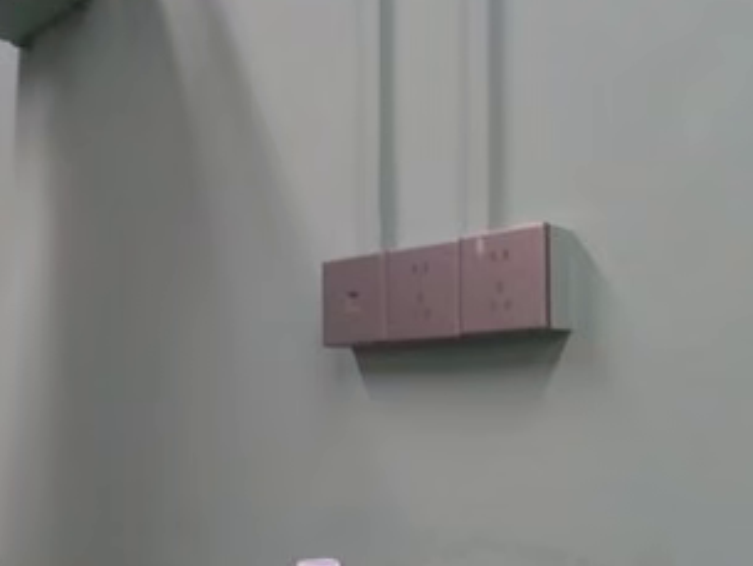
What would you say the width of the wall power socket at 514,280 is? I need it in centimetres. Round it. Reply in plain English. I'd estimate 9 cm.
